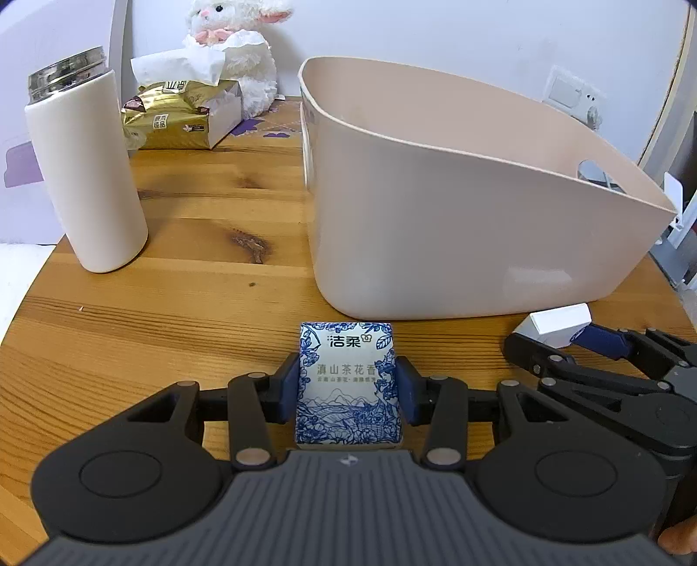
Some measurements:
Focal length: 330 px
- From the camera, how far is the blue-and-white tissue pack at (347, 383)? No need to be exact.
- Somewhere near 13 centimeters.
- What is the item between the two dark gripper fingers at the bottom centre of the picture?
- It is a small tissue pack with a blue-and-white printed design.
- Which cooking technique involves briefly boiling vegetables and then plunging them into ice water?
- Blanching.
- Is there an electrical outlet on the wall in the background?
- Yes, there is.
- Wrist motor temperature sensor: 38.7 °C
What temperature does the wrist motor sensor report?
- The wrist motor sensor reports 38.7 °C.
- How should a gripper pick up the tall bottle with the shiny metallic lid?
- Grip it firmly around the middle of its body and keep it upright so it doesn't tip or spill.
